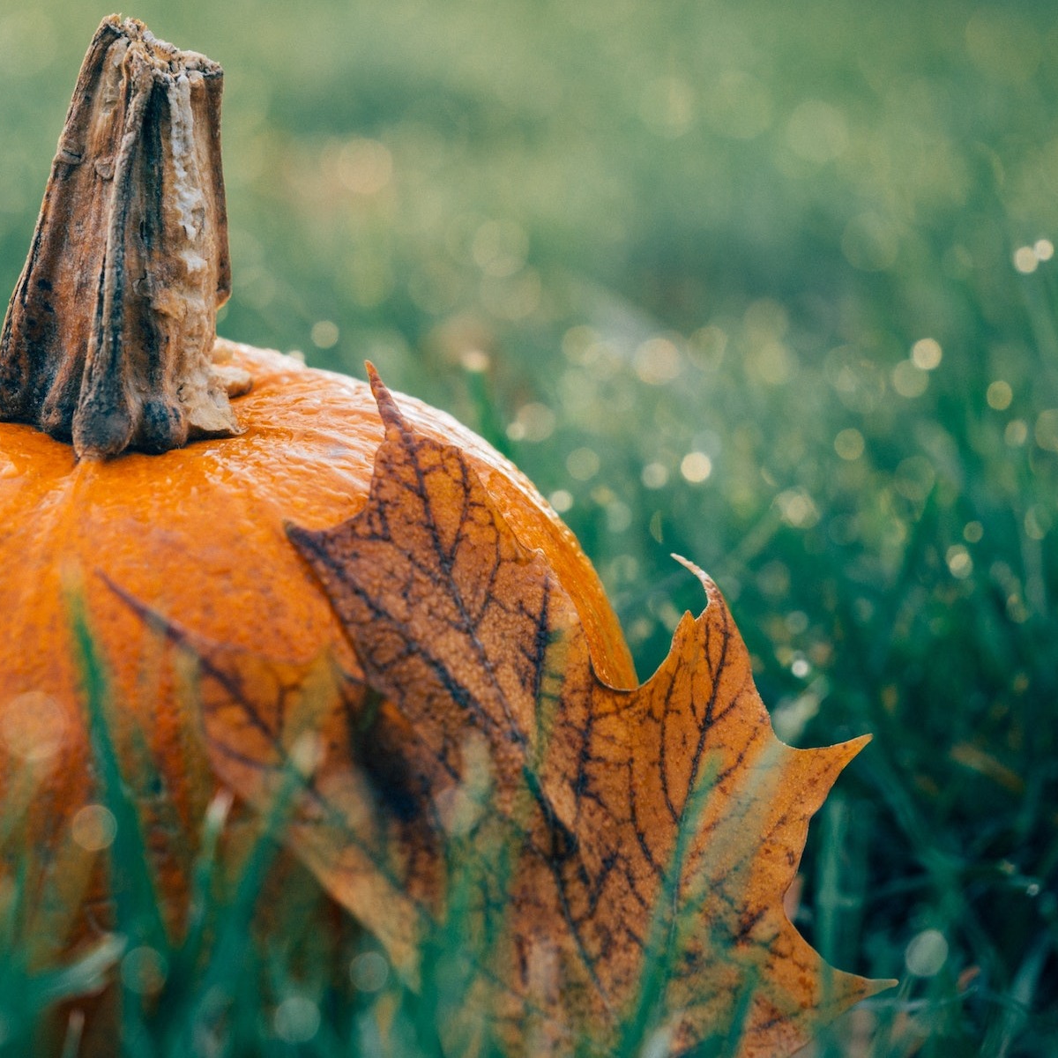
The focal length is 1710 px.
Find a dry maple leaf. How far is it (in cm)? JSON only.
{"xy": [534, 789], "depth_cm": 30.8}
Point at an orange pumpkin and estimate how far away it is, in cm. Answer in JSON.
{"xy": [49, 498], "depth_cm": 33.2}
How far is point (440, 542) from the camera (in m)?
0.321
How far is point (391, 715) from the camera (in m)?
0.304
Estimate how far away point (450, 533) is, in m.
0.321
